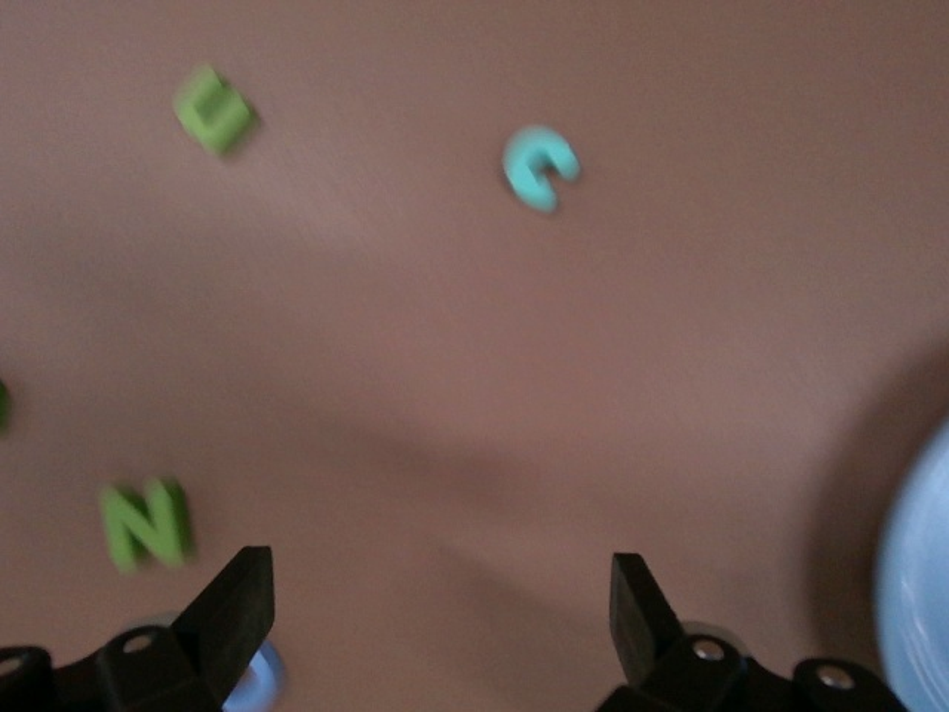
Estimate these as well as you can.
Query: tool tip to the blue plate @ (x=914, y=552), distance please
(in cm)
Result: About 17.0 centimetres
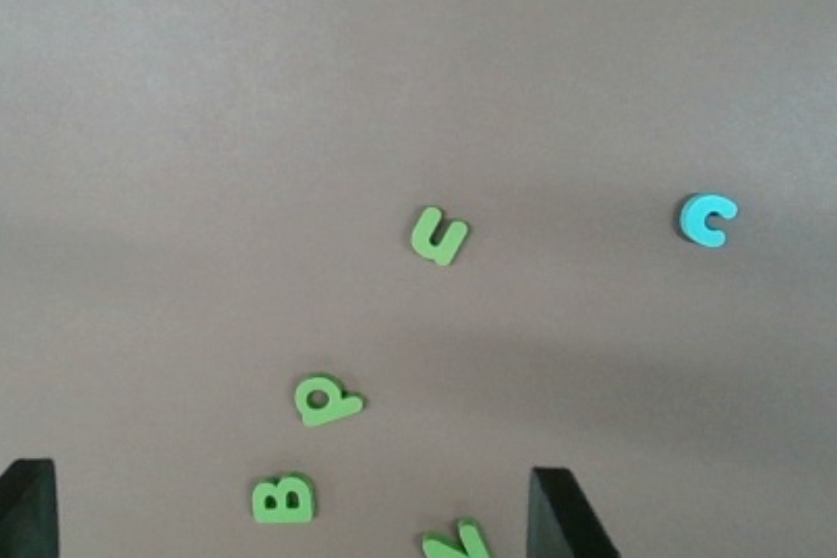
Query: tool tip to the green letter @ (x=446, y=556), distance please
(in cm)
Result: About 28.4 centimetres
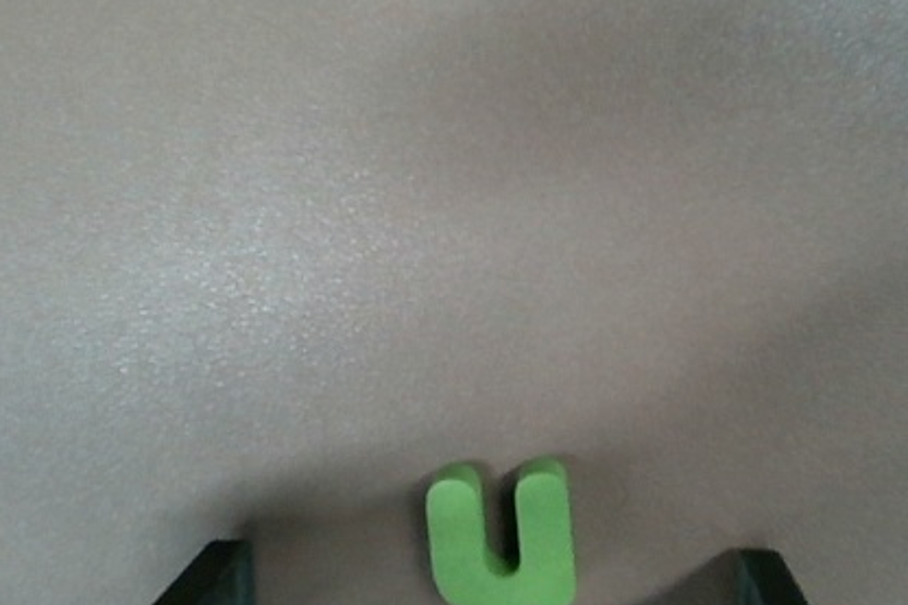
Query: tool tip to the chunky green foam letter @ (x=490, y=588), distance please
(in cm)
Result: About 2.7 centimetres
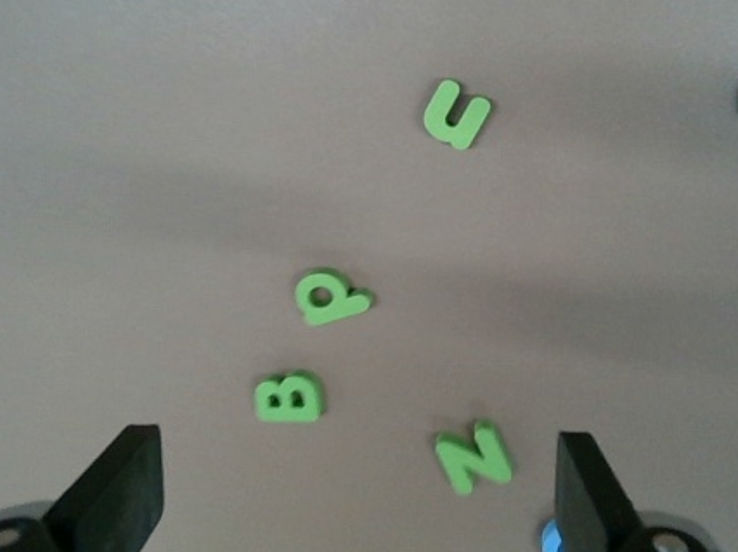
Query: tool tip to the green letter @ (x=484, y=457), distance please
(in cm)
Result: About 17.9 centimetres
